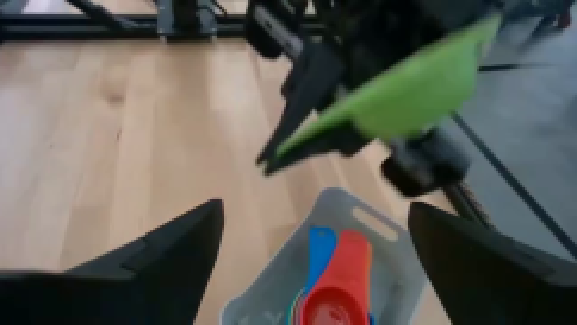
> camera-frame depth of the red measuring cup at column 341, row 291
~0.279m
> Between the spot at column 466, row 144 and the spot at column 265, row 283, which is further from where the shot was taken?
the spot at column 466, row 144
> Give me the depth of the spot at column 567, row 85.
~2.438m
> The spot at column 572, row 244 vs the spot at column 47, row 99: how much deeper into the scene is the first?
~0.981m
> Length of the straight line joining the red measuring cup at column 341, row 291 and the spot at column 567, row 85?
~3.254m
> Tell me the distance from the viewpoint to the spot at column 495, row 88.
~2.273m
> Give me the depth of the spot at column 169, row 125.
~0.482m
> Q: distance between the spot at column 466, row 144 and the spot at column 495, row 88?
~0.812m
